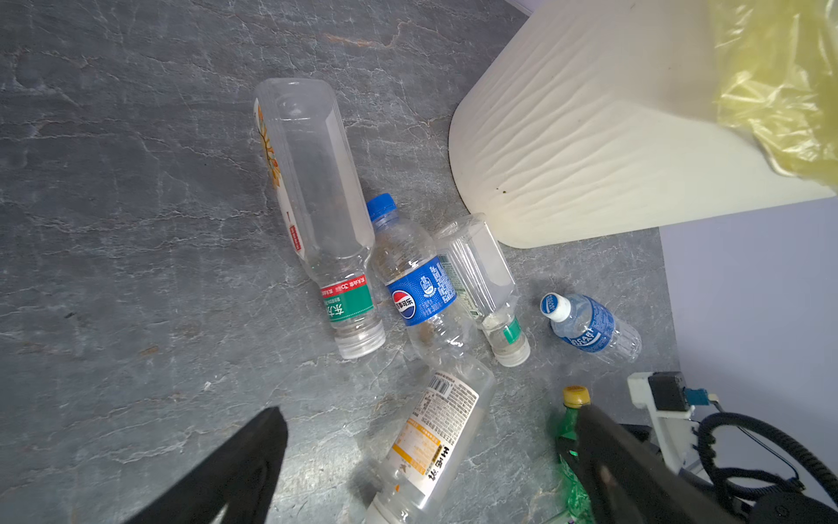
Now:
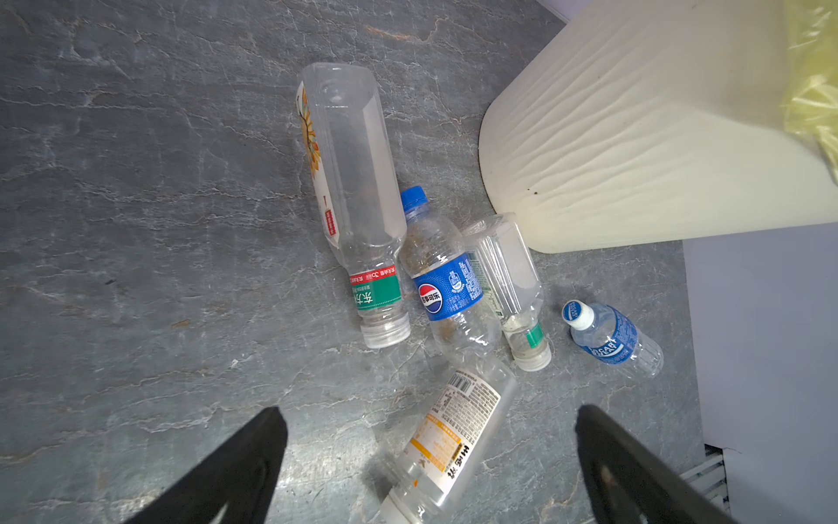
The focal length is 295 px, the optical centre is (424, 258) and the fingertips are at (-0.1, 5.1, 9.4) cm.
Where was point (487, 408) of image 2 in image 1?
[466, 408]
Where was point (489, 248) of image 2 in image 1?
[459, 250]
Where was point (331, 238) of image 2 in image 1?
[298, 253]
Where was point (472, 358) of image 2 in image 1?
[449, 359]
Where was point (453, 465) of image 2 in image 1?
[434, 467]
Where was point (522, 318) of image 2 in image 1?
[499, 316]
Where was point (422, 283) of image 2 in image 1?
[395, 290]
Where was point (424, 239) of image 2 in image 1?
[394, 245]
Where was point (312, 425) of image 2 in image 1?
[292, 439]
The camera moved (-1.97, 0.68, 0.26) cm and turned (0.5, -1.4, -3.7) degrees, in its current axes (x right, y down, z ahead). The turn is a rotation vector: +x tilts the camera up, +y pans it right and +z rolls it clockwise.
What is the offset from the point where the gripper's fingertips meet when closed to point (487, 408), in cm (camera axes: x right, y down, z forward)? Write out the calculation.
Same point in image 1: (466, 408)
Lens distortion: small
Corrected for the turn = (466, 408) rotated by (-0.5, 1.4, 3.7) degrees = (464, 414)
Parallax in x = 464 - 487 = -23 px
Pixels from centre = 464 - 424 = 40 px
Depth = (focal length * move right - pixels from centre * move ahead) / parallax = (295 * (-1.97) - 40 * 0.26) / (-23) = (-581.15 - 10.4) / (-23) = -591.55 / (-23) = 25.7 cm
Right of the camera ≈ 5.5 cm
Down from the camera ≈ 12.2 cm
From the fingertips = (right, down, depth) - fingertips = (5.5, 12.2, 25.7) - (-0.1, 5.1, 9.4) = (5.6, 7.1, 16.3) cm
Is that point where the fingertips would close? no
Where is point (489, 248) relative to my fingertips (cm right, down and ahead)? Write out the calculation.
Same point in image 1: (459, 250)
Lens distortion: small
Corrected for the turn = (459, 250) rotated by (-0.5, 1.4, 3.7) degrees = (467, 255)
Parallax in x = 467 - 489 = -22 px
Pixels from centre = 467 - 424 = 43 px
Depth = (focal length * move right - pixels from centre * move ahead) / parallax = (295 * (-1.97) - 43 * 0.26) / (-22) = (-581.15 - 11.18) / (-22) = -592.33 / (-22) = 26.9 cm
Right of the camera = (x - centre x) * depth / focal length = (489 - 424) * 26.9 / 295 = 5.9 cm
Down from the camera = (y - centre y) * depth / focal length = (248 - 258) * 26.9 / 295 = -0.9 cm
From the fingertips = (right, down, depth) - fingertips = (5.9, -0.9, 26.9) - (-0.1, 5.1, 9.4) = (6.0, -6.0, 17.5) cm
Is that point where the fingertips would close? no
